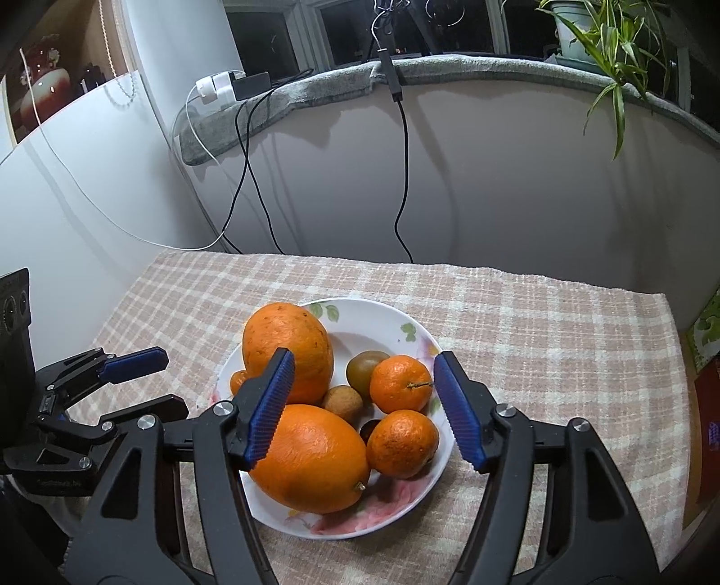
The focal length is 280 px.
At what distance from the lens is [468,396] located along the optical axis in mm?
83

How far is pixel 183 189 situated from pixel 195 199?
0.04 m

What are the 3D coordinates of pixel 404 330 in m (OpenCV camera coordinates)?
(0.030, 0.033, 0.195)

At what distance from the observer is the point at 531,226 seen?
344mm

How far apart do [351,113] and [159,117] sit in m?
0.44

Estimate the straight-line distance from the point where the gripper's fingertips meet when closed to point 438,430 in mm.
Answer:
66

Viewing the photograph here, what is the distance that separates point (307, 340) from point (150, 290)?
392mm

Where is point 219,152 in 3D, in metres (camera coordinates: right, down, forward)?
(-0.260, -0.240, 0.416)

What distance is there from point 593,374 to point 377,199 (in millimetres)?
361

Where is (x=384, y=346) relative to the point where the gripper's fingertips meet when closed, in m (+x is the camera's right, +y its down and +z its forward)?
(0.015, 0.009, 0.071)

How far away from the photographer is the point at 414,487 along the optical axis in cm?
11.9

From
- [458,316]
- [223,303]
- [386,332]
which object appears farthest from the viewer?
[223,303]

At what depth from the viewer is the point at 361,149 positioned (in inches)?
13.94

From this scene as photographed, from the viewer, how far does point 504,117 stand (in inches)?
9.93

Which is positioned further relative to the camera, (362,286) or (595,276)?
(595,276)

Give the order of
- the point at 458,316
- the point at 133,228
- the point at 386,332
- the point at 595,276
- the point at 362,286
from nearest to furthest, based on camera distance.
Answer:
the point at 386,332 → the point at 458,316 → the point at 362,286 → the point at 595,276 → the point at 133,228

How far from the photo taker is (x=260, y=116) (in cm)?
34.6

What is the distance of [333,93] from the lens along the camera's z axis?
0.29m

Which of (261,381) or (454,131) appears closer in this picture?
(261,381)

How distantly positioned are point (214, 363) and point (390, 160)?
13.03 inches

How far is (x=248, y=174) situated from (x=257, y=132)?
95 millimetres

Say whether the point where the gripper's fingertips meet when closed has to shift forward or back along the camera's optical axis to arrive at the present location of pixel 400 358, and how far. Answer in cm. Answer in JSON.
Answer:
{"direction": "forward", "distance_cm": 2.9}

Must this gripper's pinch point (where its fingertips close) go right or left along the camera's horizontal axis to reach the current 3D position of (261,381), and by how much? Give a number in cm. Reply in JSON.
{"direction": "left", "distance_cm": 3.6}

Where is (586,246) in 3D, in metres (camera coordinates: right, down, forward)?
(0.344, -0.059, 0.320)

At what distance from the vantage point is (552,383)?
162 millimetres

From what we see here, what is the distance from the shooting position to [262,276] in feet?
1.06

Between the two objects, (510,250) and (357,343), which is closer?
(357,343)
